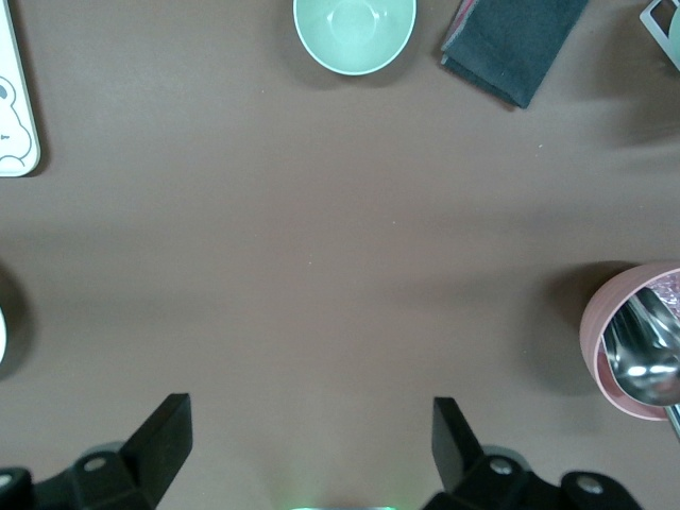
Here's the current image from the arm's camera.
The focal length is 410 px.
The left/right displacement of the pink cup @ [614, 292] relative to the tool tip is 32.5 centimetres right.
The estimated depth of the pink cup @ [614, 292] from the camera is 46.6 centimetres.
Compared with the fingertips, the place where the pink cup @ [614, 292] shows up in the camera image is higher.
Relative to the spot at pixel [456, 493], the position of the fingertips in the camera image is higher.
